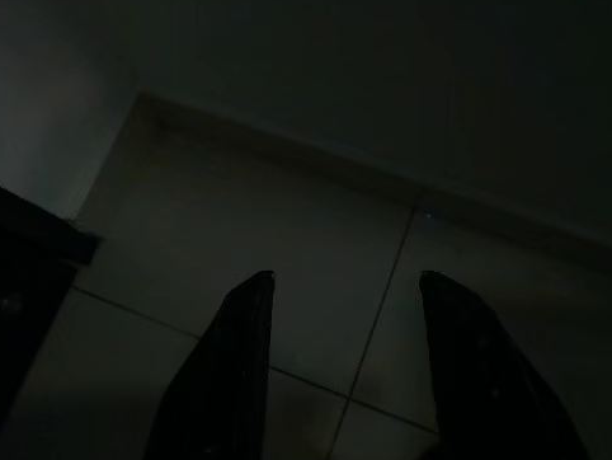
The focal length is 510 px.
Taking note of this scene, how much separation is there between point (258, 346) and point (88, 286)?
697 millimetres

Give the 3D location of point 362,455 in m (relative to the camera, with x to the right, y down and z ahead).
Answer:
(0.069, 0.274, 0.624)

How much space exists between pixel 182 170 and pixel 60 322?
270mm

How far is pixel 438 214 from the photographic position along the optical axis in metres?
0.70

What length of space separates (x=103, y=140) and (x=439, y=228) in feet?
1.56

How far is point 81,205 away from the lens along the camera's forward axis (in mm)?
707

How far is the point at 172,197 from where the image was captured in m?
0.76

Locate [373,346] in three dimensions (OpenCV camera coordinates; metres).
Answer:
(0.087, 0.148, 0.656)

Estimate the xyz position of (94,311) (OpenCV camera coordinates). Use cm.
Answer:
(-28.8, 11.2, 70.4)

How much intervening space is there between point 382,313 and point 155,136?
430 millimetres

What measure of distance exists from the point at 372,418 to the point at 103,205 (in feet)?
1.54

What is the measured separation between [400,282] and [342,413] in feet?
0.60

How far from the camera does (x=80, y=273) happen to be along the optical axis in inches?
28.38

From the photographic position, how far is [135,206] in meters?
0.75

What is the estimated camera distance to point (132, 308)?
707 millimetres

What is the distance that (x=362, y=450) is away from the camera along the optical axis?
2.051 feet

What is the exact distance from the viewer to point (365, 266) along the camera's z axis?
690 millimetres

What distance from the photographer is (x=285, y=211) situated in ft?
2.42
